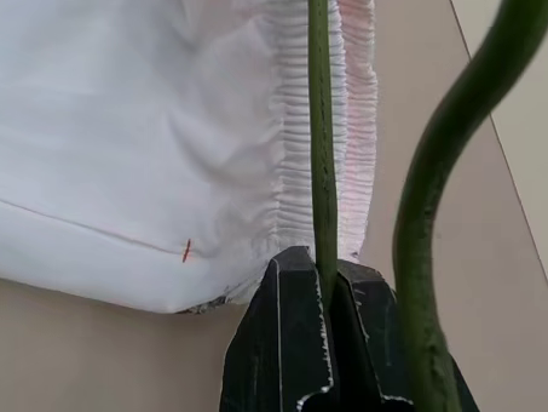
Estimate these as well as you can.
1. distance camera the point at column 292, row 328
2.5 in
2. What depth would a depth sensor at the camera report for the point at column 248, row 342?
2.6 in
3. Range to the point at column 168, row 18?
6.1 in
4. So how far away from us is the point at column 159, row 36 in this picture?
6.1 in
